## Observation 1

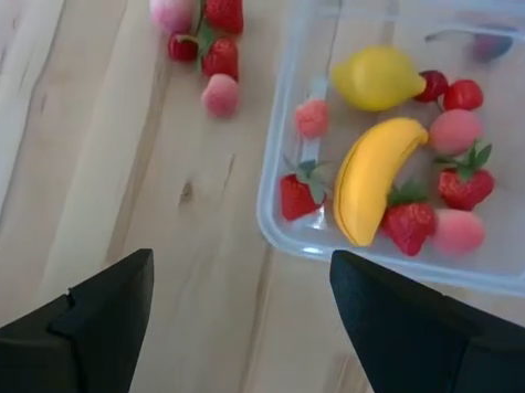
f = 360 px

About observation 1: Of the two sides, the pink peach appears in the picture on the right.
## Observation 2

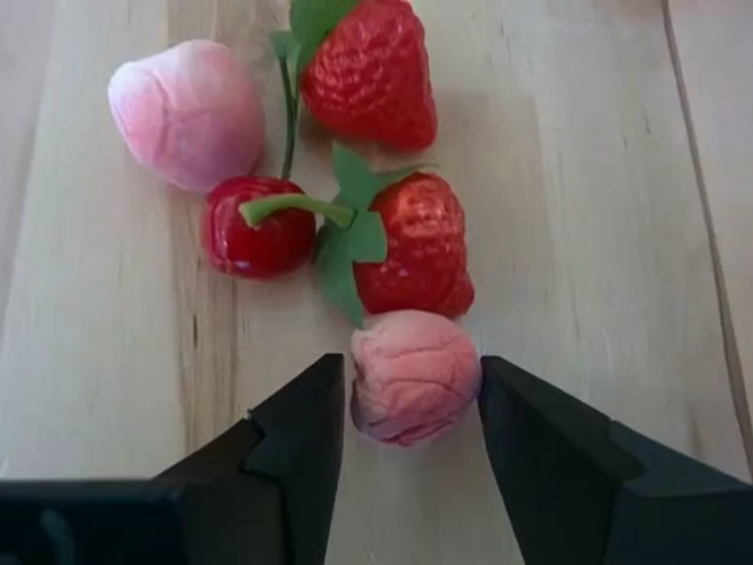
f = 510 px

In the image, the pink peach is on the left.
